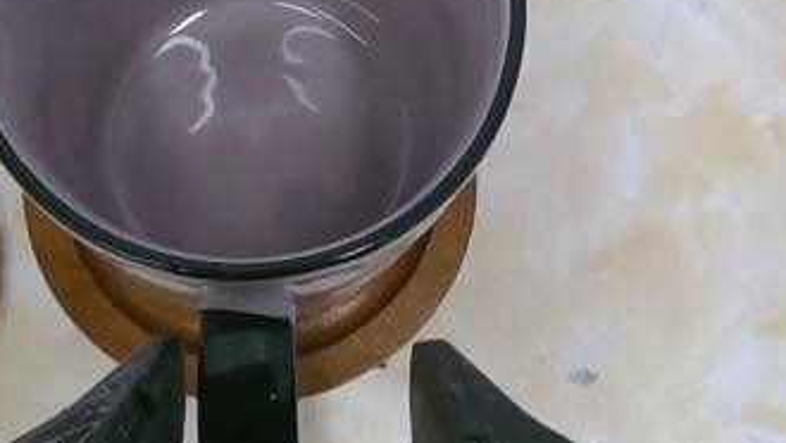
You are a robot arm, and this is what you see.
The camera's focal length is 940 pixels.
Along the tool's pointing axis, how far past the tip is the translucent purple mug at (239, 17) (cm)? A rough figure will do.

8 cm

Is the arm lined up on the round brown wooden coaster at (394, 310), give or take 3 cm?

no

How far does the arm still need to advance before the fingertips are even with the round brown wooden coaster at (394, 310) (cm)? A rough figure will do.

5 cm

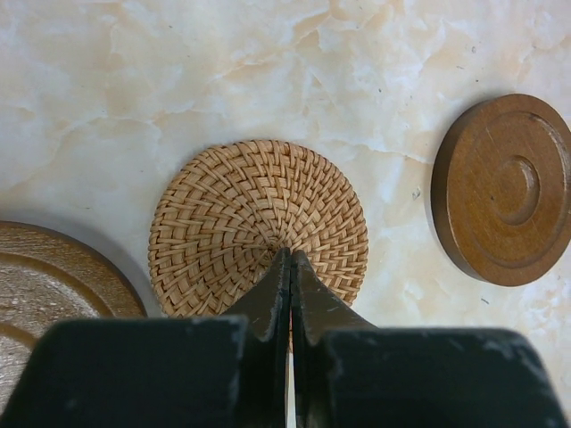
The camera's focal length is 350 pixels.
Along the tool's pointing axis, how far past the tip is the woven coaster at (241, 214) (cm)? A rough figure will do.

1 cm

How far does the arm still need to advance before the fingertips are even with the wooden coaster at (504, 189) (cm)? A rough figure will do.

6 cm

